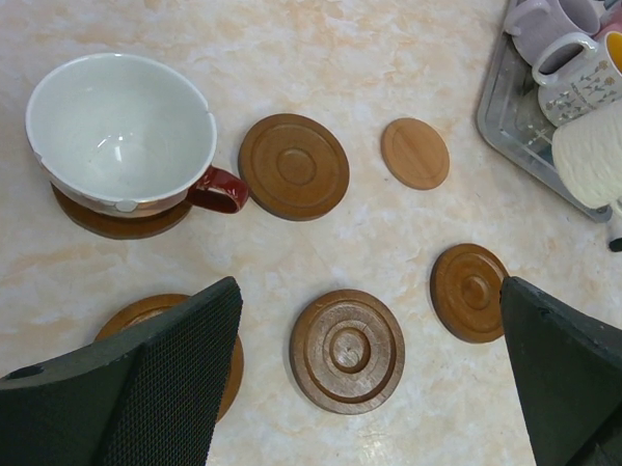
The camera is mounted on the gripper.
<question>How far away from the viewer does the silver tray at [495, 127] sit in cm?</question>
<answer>57.9</answer>
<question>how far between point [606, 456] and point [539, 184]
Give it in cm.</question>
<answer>57.3</answer>
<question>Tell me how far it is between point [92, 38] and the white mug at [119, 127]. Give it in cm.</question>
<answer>11.0</answer>
